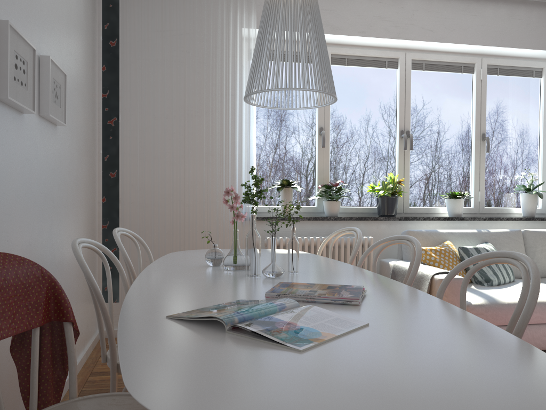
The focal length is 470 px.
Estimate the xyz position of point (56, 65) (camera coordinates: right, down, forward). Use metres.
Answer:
(-1.04, -0.71, 2.27)

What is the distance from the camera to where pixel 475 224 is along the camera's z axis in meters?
4.20

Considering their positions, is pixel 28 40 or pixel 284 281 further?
pixel 28 40

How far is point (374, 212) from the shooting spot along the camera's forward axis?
425 cm

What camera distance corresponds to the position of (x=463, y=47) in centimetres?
422

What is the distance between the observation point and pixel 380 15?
13.1ft

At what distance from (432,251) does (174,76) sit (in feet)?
7.63

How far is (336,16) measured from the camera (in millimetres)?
3924

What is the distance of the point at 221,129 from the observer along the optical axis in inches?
145

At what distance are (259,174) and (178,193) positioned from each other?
765 millimetres

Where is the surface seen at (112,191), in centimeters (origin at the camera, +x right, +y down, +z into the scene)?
(-124, -16, 365)

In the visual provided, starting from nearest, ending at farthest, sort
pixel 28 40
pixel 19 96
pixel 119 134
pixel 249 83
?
1. pixel 249 83
2. pixel 19 96
3. pixel 28 40
4. pixel 119 134

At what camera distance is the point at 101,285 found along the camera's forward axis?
364 cm

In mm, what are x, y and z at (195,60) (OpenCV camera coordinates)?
(-601, -1185, 3662)

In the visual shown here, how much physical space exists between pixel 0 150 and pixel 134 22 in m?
2.21

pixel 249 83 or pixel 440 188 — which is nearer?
pixel 249 83

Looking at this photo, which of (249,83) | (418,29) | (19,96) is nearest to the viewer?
(249,83)

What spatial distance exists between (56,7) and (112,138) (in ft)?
4.25

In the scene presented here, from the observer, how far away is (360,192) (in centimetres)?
426

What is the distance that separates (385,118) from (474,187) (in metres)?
1.07

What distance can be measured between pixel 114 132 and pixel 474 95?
3.23 m

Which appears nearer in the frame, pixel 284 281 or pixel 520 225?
pixel 284 281

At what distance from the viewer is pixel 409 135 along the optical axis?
4225 millimetres
